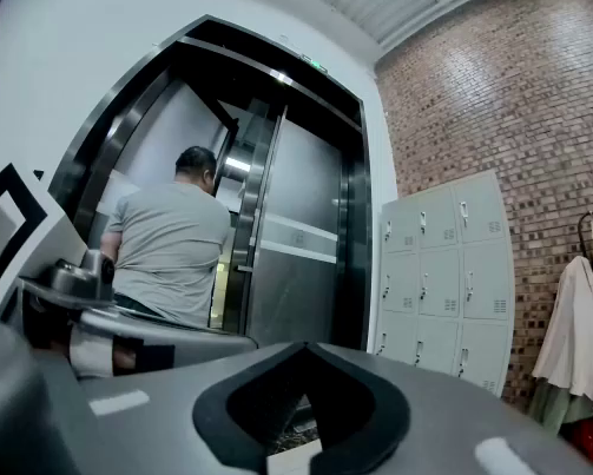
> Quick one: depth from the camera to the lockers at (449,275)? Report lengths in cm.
About 82.7 centimetres
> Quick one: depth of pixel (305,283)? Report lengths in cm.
About 118.2 centimetres
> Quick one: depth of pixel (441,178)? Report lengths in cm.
About 133.9 centimetres
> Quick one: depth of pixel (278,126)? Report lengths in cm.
About 129.1 centimetres
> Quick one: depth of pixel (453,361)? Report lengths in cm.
About 63.5 centimetres
